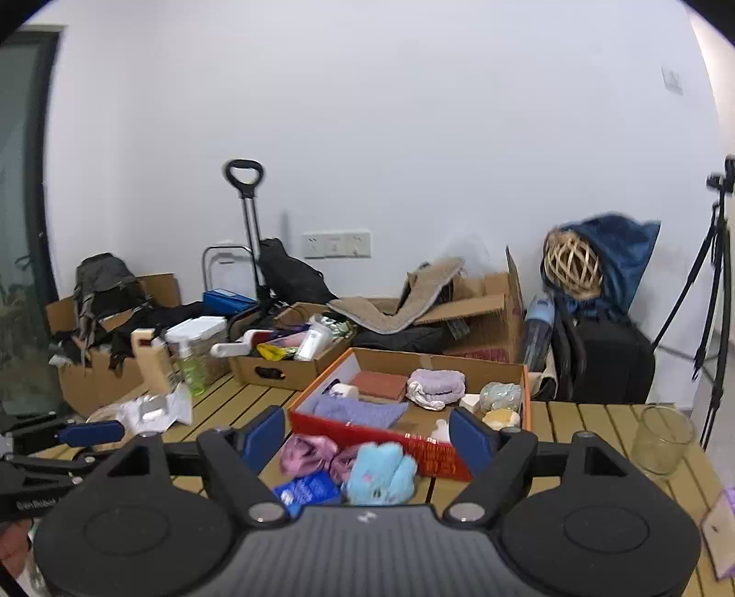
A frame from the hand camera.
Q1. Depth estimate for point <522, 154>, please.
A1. Close to 87.9 cm.

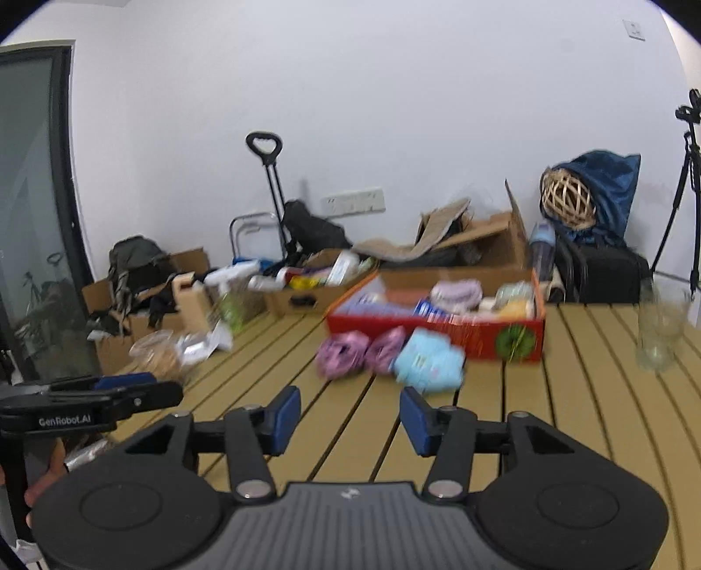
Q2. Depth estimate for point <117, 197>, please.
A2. Close to 149.9 cm.

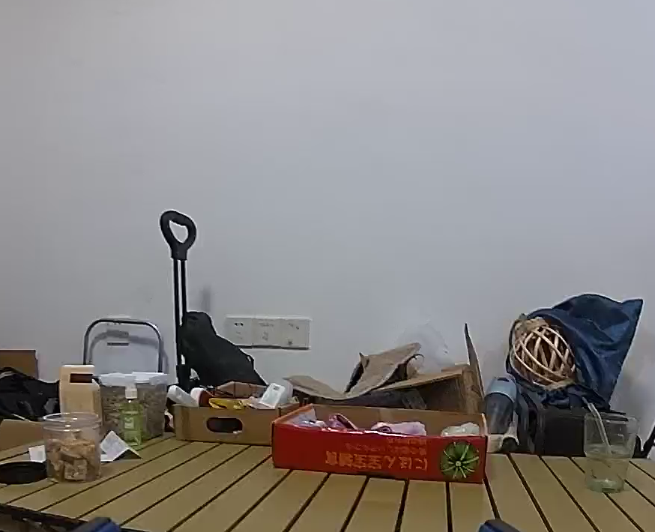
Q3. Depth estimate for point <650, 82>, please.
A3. Close to 153.7 cm.

